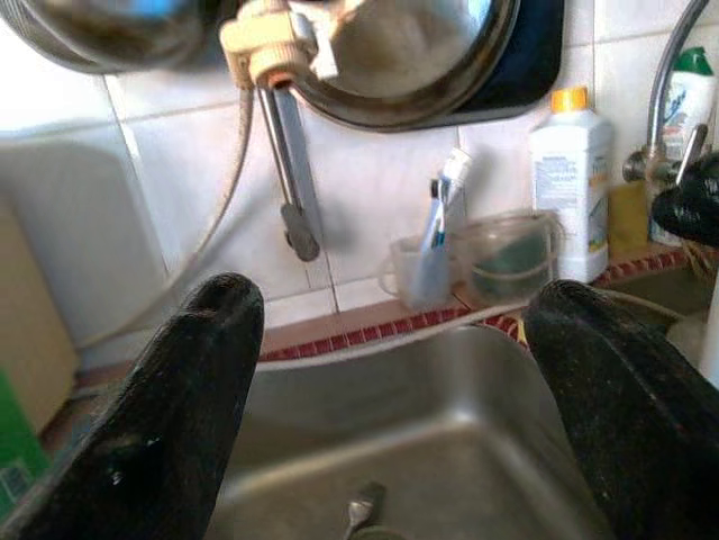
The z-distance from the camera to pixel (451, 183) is 0.50 m.
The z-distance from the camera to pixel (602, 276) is 0.58 m.
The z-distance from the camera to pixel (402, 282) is 0.56 m.
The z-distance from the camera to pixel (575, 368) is 0.08 m.
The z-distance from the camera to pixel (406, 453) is 0.55 m.
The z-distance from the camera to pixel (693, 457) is 0.06 m.
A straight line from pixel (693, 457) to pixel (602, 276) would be 0.59 m long.
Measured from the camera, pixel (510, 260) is 0.50 m away.
